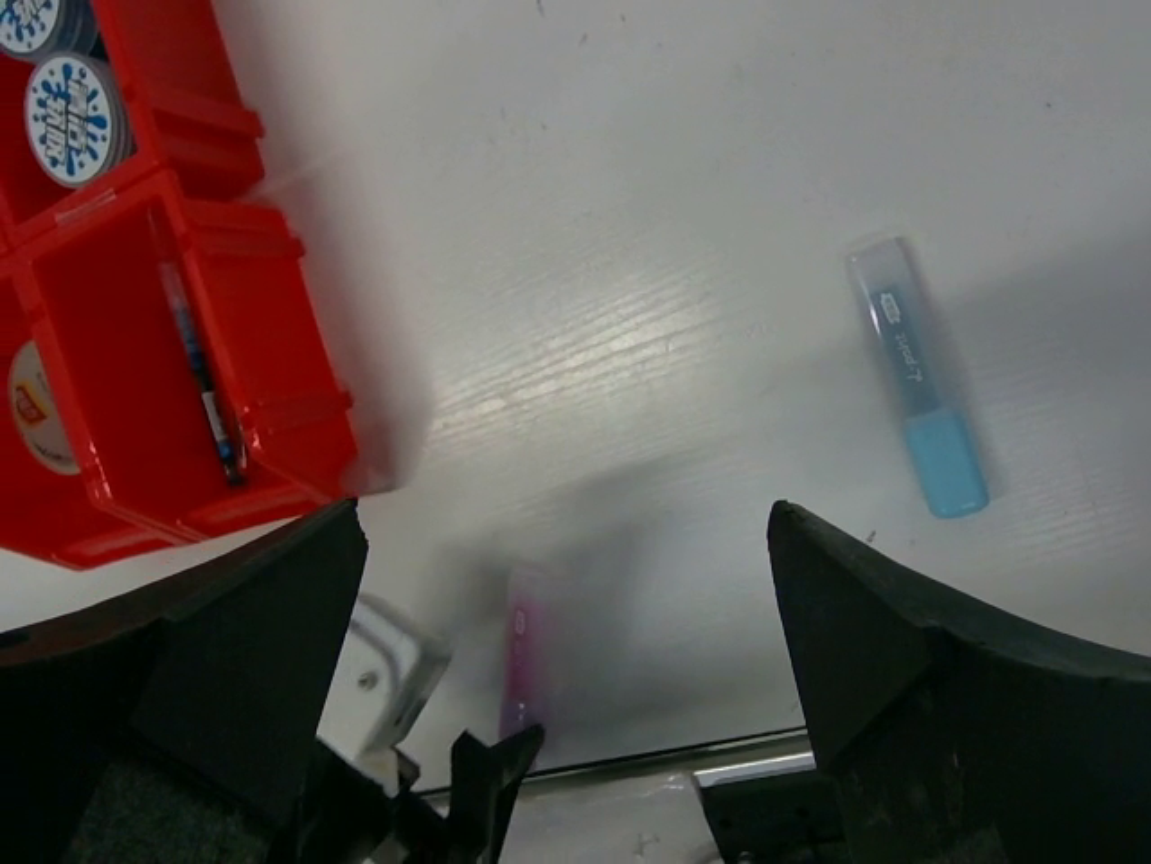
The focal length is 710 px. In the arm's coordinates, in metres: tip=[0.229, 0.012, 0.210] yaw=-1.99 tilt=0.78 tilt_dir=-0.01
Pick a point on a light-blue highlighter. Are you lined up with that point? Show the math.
Light-blue highlighter: pixel (937, 432)
Where the gripper would land if lowered straight down: (734, 405)
Error right in the image ≈ 0.086 m
Error up in the image ≈ -0.006 m
Image right, in the arm's axes = (cos(yaw), sin(yaw)) = (cos(-1.99), sin(-1.99)) = (-0.407, -0.913)
Image up, in the arm's axes = (-sin(yaw), cos(yaw)) = (0.913, -0.407)
Move = error right × image right + error up × image up = 0.086 × (-0.407, -0.913) + (-0.006) × (0.913, -0.407) = (-0.040, -0.076) m
New position = tip + move = (0.229, 0.012) + (-0.040, -0.076) = (0.189, -0.064) m
Length of the move = √((-0.040)² + (-0.076)²) = 0.086 m
Lined up (within 0.02 m)? 0.086 ≥ 0.02, so no
